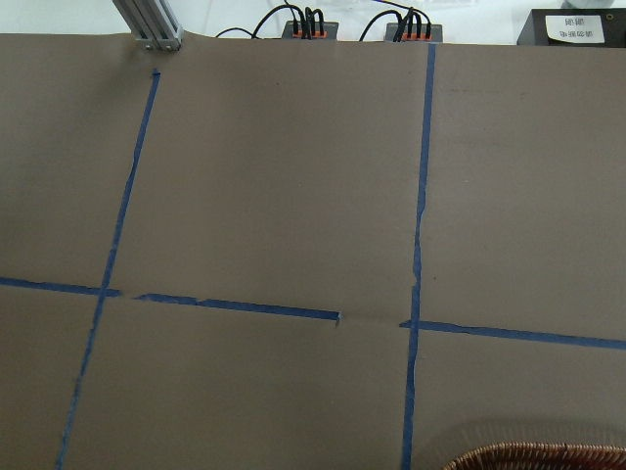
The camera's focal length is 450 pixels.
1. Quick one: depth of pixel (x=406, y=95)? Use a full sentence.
The distance from the camera to pixel (x=406, y=95) is 626 millimetres.
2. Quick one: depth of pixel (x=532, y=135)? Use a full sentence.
The distance from the camera to pixel (x=532, y=135) is 590 millimetres.
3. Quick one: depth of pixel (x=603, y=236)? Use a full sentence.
The distance from the camera to pixel (x=603, y=236) is 542 millimetres.
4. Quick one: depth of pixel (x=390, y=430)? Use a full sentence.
The distance from the camera to pixel (x=390, y=430) is 500 millimetres.
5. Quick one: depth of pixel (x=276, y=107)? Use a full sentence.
The distance from the camera to pixel (x=276, y=107) is 641 millimetres.
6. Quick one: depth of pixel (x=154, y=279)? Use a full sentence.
The distance from the camera to pixel (x=154, y=279) is 582 millimetres.
